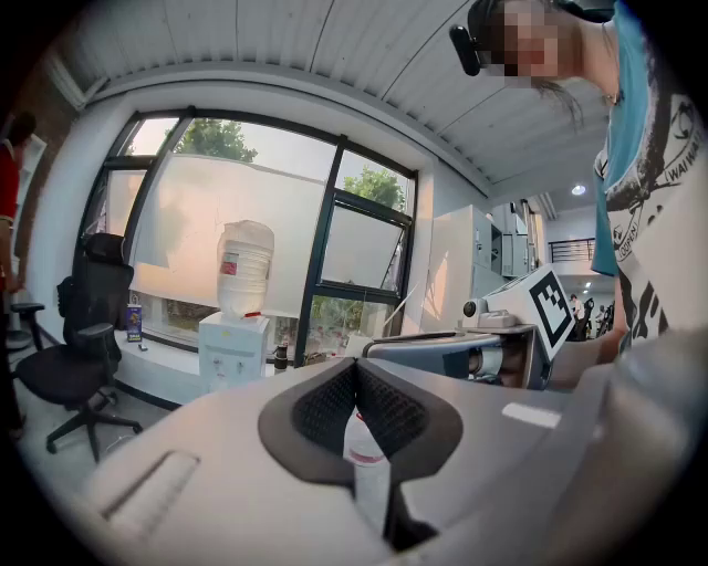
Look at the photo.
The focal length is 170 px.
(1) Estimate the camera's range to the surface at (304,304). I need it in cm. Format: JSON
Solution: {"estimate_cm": 124}
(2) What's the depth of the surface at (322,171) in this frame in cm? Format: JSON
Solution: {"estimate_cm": 137}
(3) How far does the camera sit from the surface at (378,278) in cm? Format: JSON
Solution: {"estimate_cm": 165}
